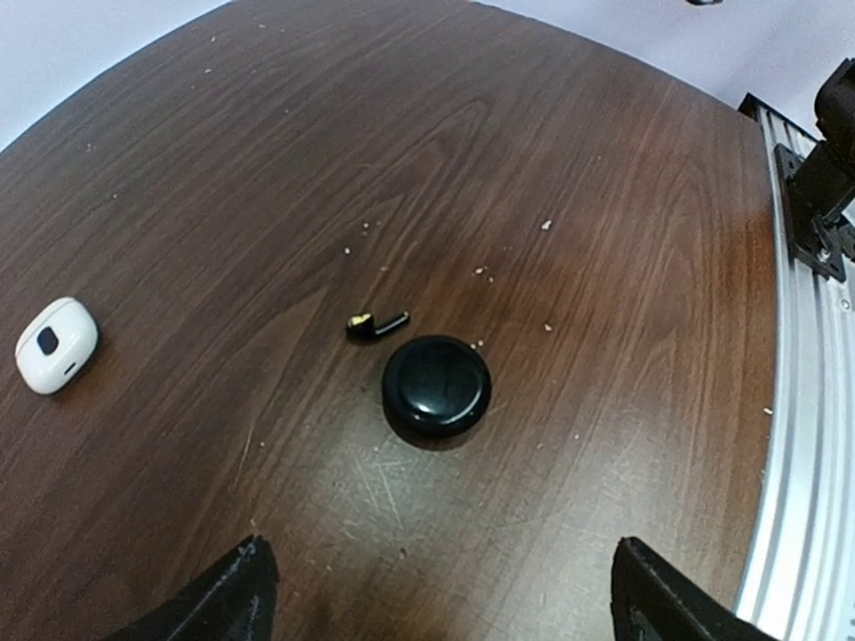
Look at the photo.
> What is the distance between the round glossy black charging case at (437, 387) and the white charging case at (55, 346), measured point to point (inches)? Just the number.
7.9
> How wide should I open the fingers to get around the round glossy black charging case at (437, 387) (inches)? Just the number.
1.9
